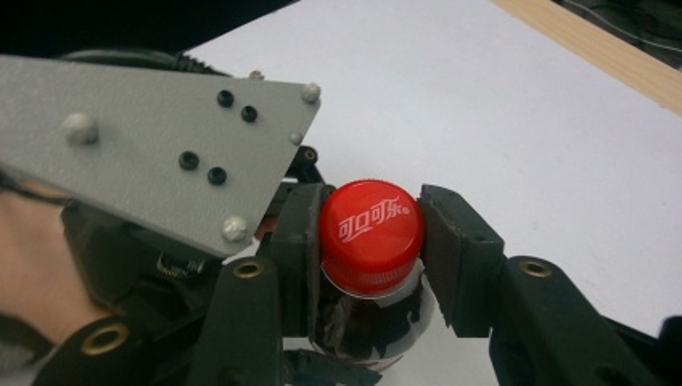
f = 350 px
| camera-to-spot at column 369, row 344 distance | 12.9cm |
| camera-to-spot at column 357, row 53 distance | 41.6cm |
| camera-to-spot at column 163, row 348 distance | 6.1cm |
